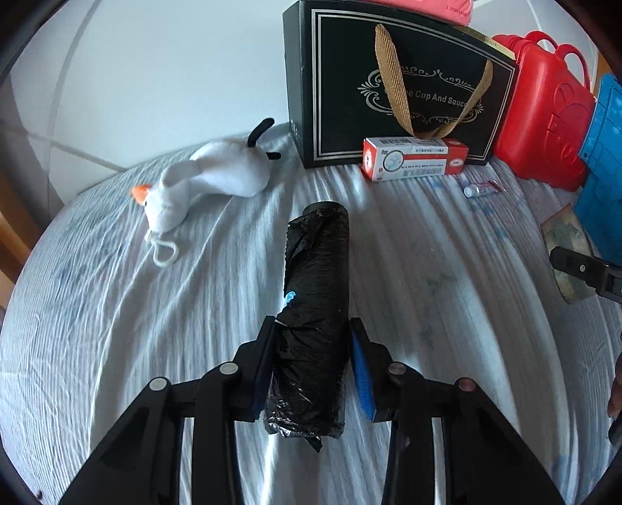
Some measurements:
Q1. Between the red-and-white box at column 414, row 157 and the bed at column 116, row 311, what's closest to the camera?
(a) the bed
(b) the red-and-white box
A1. (a) the bed

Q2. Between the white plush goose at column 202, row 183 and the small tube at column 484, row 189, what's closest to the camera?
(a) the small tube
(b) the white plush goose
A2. (b) the white plush goose

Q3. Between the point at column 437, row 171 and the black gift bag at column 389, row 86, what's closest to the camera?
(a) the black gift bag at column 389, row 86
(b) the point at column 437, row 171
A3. (a) the black gift bag at column 389, row 86

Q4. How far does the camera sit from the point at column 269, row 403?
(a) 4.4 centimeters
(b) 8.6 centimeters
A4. (b) 8.6 centimeters

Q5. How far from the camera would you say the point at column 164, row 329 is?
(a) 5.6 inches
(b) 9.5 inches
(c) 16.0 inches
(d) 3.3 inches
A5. (a) 5.6 inches

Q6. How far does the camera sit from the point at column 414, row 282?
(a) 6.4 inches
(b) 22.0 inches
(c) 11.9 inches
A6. (a) 6.4 inches

